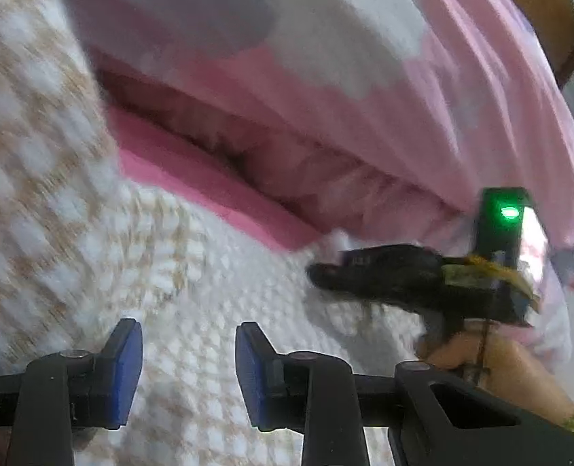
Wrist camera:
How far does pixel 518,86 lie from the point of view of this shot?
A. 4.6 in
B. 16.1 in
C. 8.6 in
B. 16.1 in
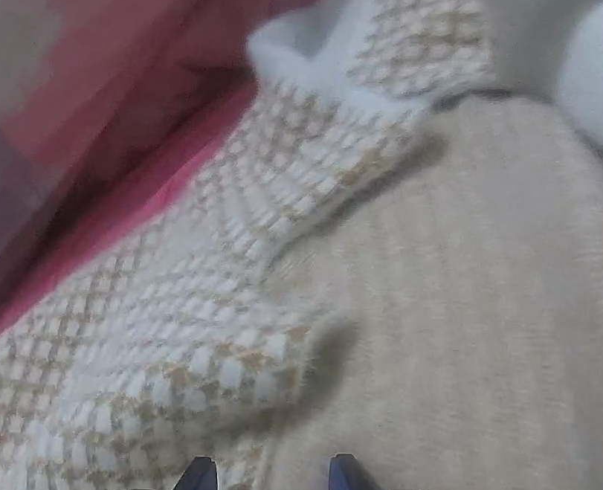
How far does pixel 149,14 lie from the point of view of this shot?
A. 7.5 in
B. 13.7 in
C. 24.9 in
B. 13.7 in
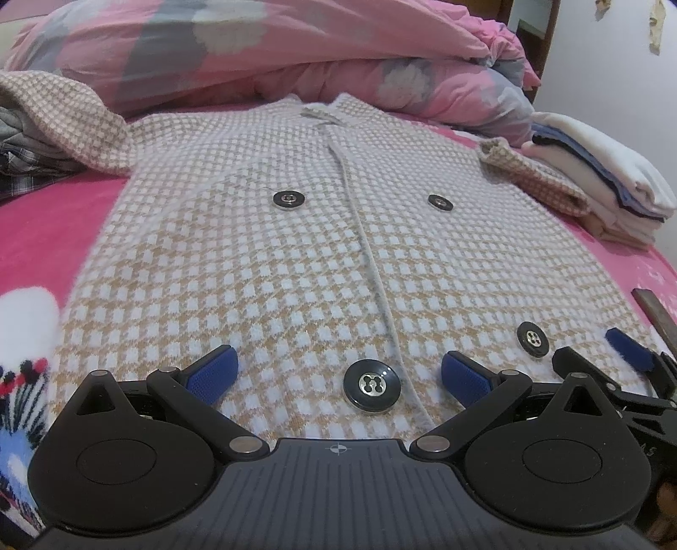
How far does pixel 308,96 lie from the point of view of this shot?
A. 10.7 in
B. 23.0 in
B. 23.0 in
